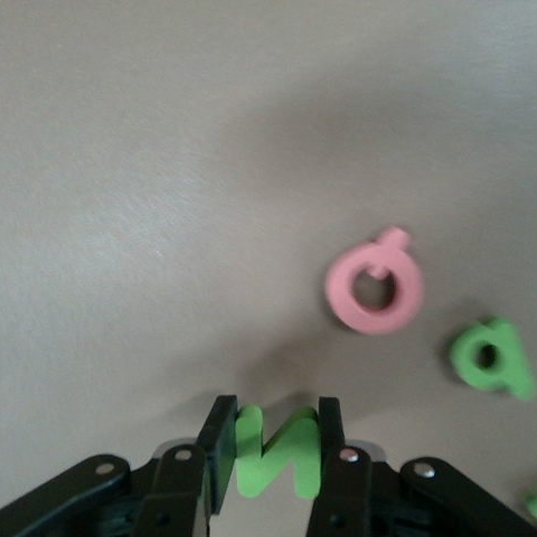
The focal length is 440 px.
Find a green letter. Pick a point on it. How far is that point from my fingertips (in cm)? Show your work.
Where the fingertips would meet: pixel (276, 437), depth ≈ 16.4 cm
Green letter: pixel (507, 374), depth ≈ 16.2 cm
Ahead = object depth - fingertip depth = 16.2 - 16.4 = -0.2 cm
Right of the fingertips ≈ 8.7 cm
Down from the fingertips ≈ -2.4 cm
Distance = √(ahead² + right² + down²) = √((-0.2)² + 8.7² + (-2.4)²) = 9.0 cm
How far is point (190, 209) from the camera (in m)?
0.16
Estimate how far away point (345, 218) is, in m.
0.16
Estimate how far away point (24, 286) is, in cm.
16.4
